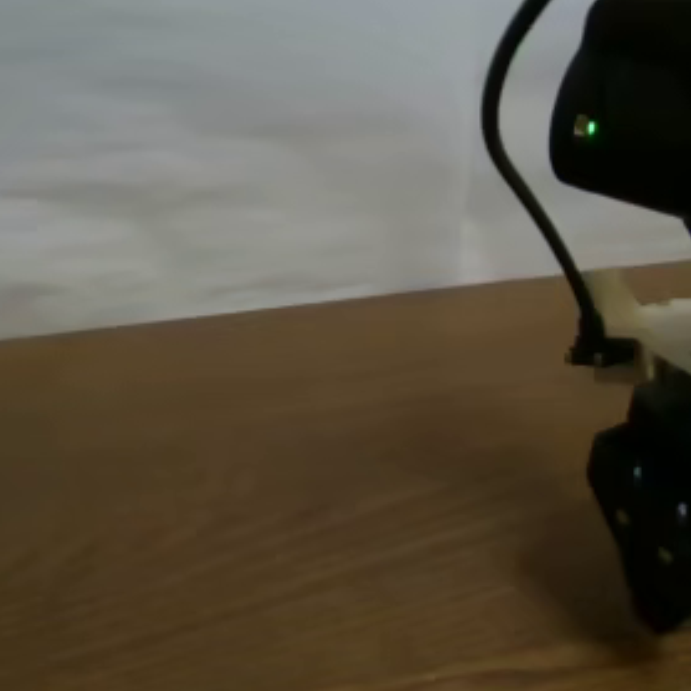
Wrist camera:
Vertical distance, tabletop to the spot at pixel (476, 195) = 73 mm
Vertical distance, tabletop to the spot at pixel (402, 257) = 27 mm
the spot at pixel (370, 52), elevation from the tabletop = 184 mm
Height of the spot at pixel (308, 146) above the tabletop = 122 mm
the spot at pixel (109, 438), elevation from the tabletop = 0 mm
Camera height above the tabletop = 259 mm
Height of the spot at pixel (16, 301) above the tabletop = 28 mm
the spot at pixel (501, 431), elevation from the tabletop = 0 mm
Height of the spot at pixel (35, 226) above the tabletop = 83 mm
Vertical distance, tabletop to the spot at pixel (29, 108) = 164 mm
